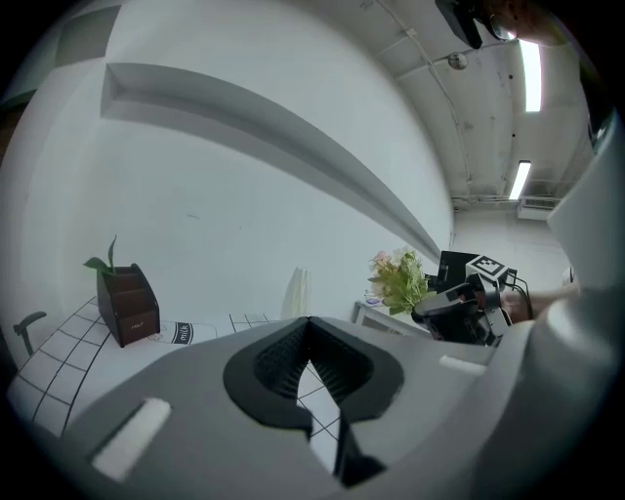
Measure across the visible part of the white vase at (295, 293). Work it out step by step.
Real span ≈ 6.0 cm
Edges: (286, 293), (309, 295)
Span in pixels = √((309 − 286)² + (295 − 293)²) = 23 px
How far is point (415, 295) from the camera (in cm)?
23.9
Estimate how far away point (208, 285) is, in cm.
46.8
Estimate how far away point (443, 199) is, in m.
1.847
